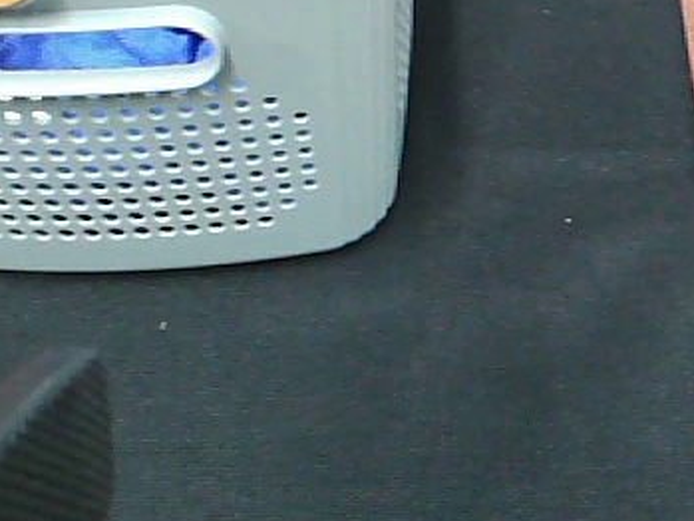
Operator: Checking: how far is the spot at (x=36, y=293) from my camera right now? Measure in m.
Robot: Its depth is about 0.45 m.
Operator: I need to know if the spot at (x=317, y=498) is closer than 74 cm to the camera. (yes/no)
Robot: Yes
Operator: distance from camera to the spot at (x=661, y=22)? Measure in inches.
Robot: Approximately 21 in.
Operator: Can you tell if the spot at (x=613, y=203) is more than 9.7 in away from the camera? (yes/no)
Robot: Yes
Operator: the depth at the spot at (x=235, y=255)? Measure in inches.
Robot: 17 in.
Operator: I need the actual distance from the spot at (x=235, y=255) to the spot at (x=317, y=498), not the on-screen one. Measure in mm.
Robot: Approximately 114 mm.
